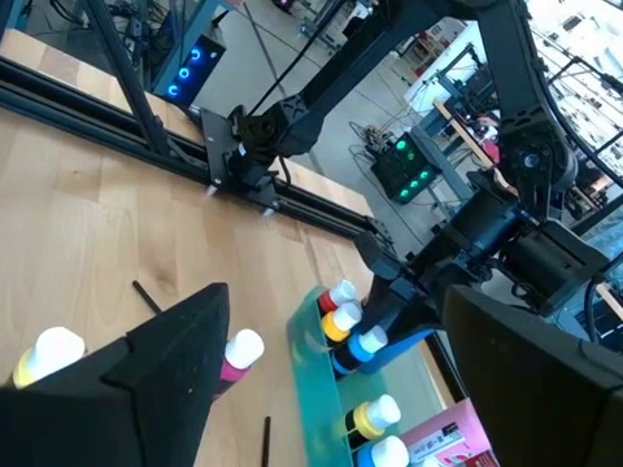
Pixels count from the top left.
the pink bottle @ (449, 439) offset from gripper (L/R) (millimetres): right: 140
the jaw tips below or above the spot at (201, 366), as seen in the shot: above
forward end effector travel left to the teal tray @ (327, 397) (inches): 9.9
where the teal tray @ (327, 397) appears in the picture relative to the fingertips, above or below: below
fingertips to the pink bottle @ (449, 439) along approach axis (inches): 9.0
